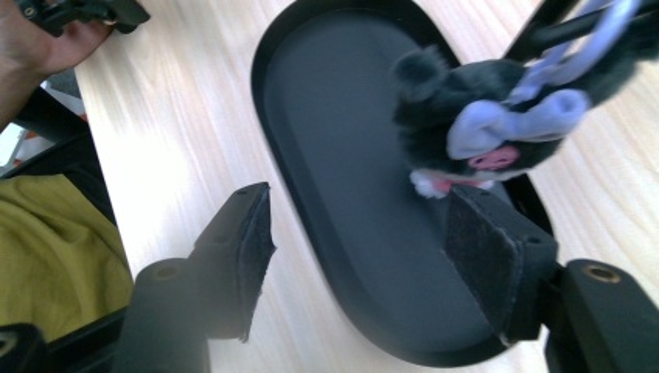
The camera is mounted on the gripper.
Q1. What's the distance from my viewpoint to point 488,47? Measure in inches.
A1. 11.0 inches

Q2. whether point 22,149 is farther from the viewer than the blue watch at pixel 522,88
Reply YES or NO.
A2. Not in frame

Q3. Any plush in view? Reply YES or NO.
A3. YES

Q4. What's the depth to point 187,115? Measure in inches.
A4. 11.7 inches

